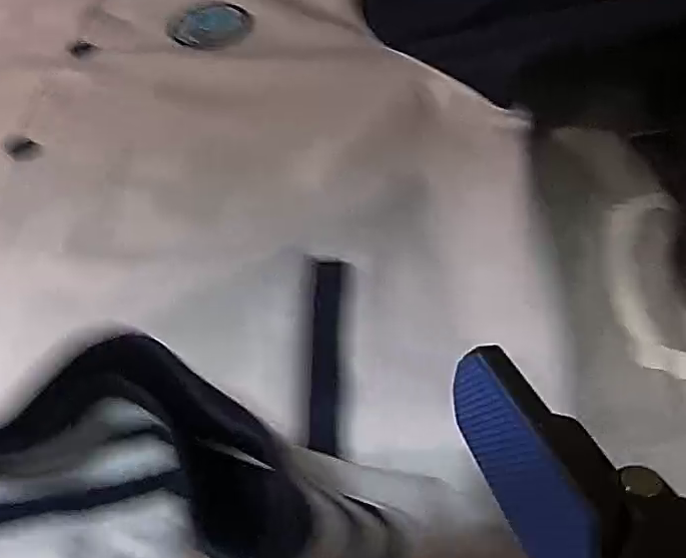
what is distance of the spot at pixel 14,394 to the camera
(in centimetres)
23.0 cm
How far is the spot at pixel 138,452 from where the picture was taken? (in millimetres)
207 mm
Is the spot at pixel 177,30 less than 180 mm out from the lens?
No
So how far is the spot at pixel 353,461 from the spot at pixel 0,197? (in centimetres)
23.8 cm
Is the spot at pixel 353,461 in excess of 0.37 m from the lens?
No
